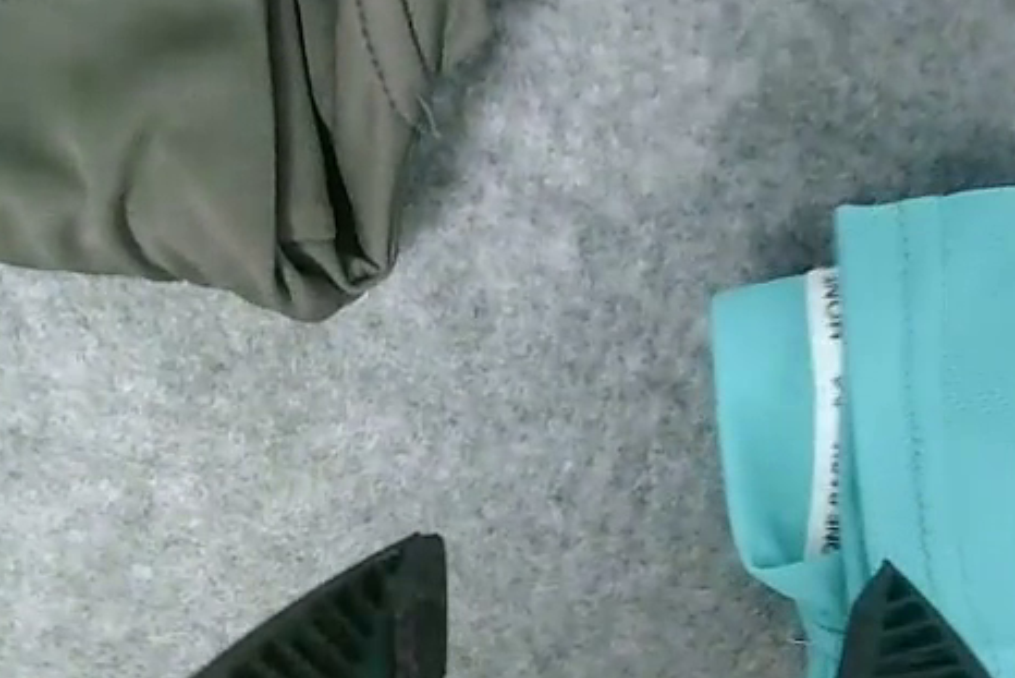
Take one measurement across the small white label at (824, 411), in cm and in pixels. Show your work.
Real span ≈ 5.5 cm
Opposite edges: (824, 269), (824, 552)
Span in pixels = 552 - 269 = 283 px
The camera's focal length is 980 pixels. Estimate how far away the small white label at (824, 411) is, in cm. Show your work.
Depth = focal length × real span / span in pixels = 980 × 5.5 / 283 = 19.0 cm
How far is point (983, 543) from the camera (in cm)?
17.9
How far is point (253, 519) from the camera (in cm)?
24.3
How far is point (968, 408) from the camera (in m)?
0.176
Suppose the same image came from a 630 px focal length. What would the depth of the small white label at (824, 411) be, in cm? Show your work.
Depth = focal length × real span / span in pixels = 630 × 5.5 / 283 = 12.2 cm
